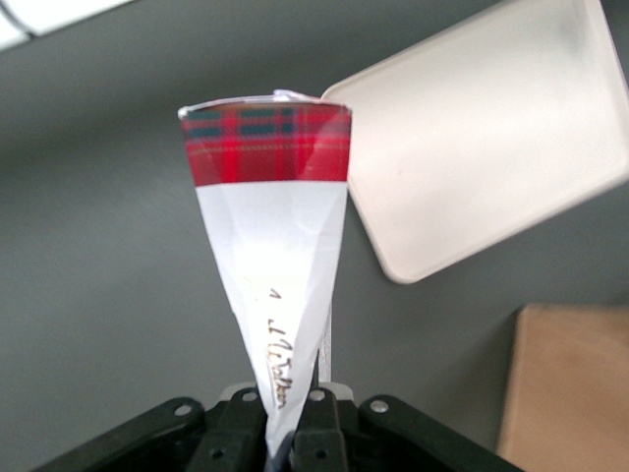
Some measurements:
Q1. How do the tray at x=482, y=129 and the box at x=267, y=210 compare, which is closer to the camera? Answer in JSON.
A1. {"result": "box"}

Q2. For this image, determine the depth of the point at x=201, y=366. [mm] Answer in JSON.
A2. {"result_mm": 485}

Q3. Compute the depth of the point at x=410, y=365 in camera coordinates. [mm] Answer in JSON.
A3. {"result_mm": 518}

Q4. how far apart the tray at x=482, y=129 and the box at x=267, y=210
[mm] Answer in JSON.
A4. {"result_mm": 465}

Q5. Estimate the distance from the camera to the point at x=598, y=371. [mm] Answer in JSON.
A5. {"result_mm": 411}

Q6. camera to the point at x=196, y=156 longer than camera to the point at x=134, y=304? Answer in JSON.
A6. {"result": false}

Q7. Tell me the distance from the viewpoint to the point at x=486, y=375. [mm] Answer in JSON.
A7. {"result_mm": 531}

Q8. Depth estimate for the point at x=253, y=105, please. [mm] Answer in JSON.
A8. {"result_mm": 97}

